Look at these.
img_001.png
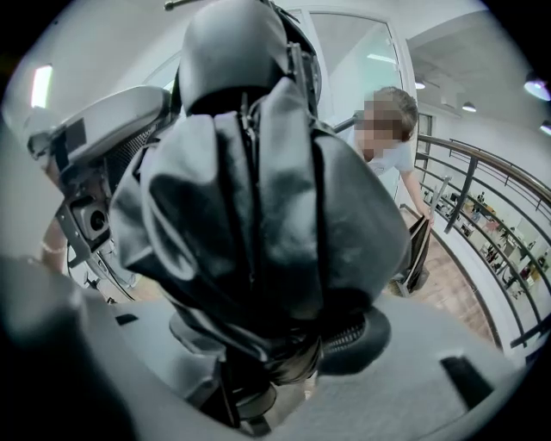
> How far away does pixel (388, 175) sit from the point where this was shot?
It's roughly 1.35 metres from the lens.
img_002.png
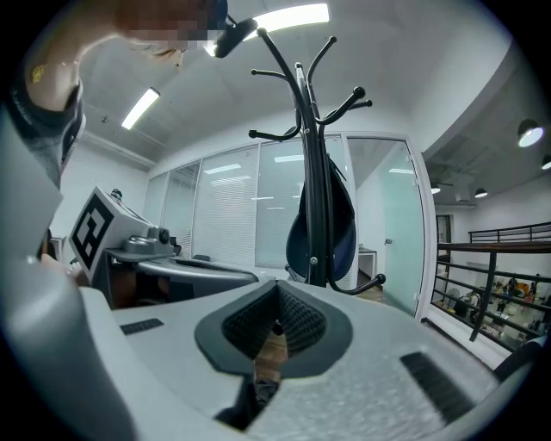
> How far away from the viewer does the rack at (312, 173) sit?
Looks like 0.23 metres.
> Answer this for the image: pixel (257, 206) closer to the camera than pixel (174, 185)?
Yes
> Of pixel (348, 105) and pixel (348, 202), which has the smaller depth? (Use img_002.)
Pixel (348, 105) is the nearer one.
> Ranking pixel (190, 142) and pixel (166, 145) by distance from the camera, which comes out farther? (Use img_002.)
Pixel (166, 145) sits farther back.
